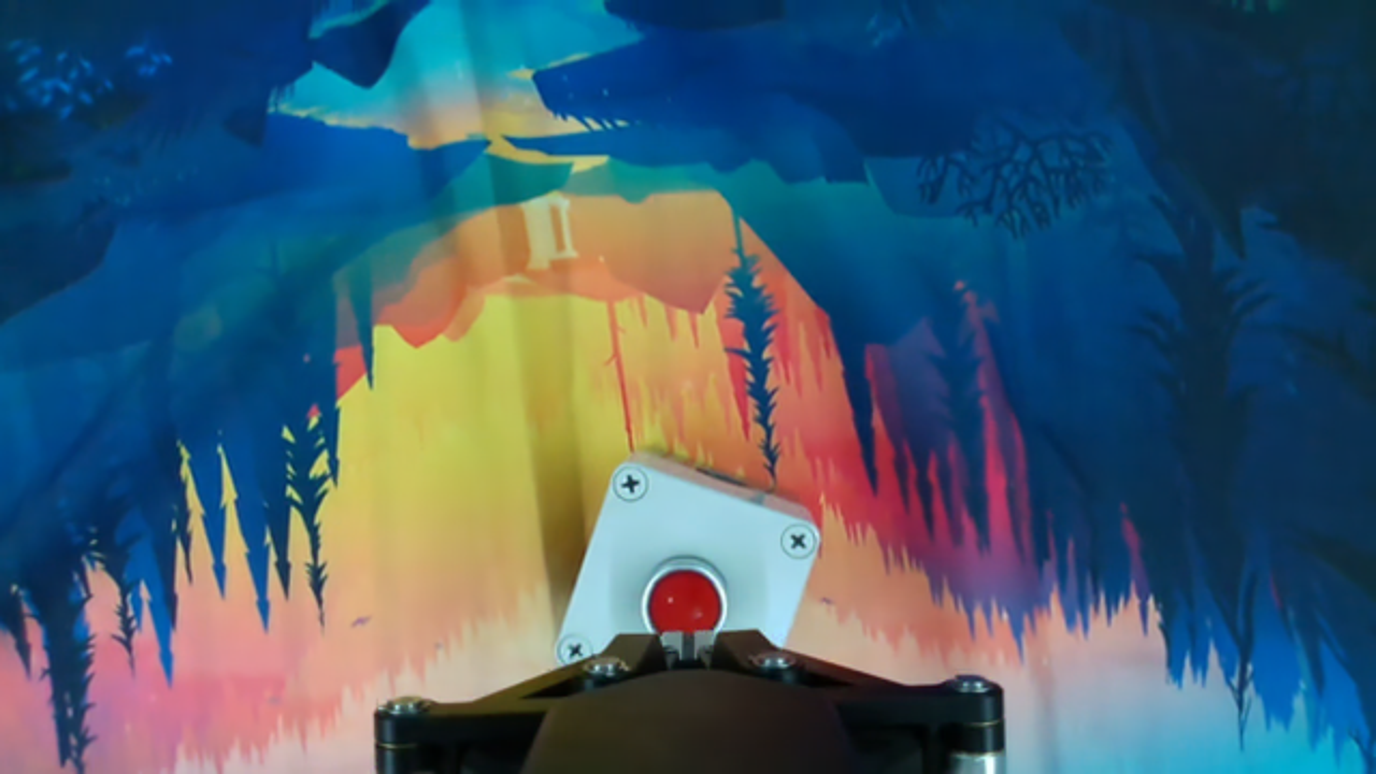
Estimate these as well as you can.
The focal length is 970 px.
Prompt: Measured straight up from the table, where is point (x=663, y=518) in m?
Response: Approx. 0.079 m

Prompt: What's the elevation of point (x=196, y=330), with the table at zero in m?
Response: Approx. 0.000 m

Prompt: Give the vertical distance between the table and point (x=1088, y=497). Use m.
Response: Approx. 0.000 m

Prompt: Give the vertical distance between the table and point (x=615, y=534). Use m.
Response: Approx. 0.079 m

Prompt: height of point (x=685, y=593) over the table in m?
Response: Approx. 0.091 m

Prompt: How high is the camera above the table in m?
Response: Approx. 0.405 m

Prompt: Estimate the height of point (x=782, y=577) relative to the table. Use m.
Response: Approx. 0.080 m

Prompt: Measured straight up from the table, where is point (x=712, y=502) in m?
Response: Approx. 0.079 m

